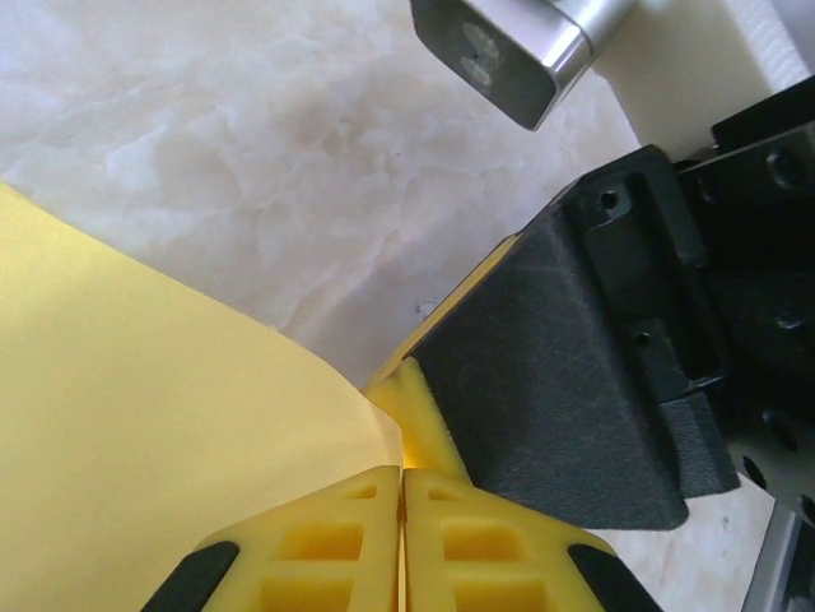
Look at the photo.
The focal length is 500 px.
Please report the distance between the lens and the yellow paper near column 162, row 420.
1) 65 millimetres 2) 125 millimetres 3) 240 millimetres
2
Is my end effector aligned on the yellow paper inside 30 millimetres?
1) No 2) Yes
1
